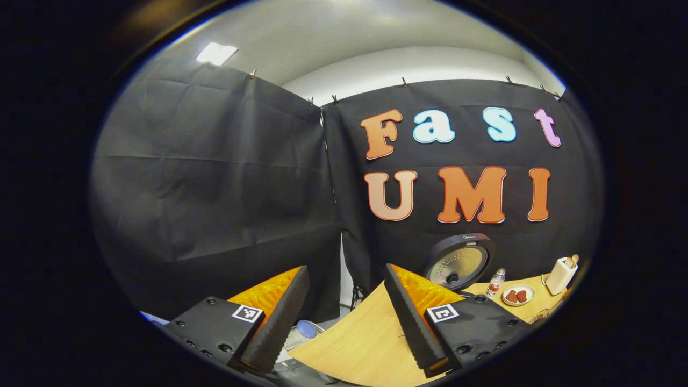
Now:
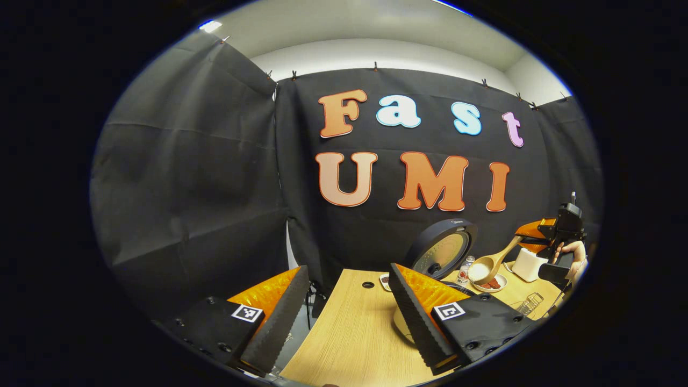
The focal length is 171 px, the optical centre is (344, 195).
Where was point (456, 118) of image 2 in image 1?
[489, 126]
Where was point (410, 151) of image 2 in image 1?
[447, 167]
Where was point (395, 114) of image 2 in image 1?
[430, 130]
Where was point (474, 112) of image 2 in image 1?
[506, 115]
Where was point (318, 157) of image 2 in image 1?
[366, 177]
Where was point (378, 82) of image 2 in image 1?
[410, 99]
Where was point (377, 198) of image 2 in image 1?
[419, 212]
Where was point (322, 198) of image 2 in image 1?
[372, 213]
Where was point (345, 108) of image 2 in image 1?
[384, 130]
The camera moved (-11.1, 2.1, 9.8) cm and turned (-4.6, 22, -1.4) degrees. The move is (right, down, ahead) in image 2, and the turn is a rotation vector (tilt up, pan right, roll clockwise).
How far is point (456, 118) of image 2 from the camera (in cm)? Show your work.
Match in image 1: (489, 126)
Lens distortion: too large to triangulate
Depth: about 70.2 cm
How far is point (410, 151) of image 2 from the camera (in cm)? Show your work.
Match in image 1: (447, 167)
Lens distortion: too large to triangulate
Depth: about 78.3 cm
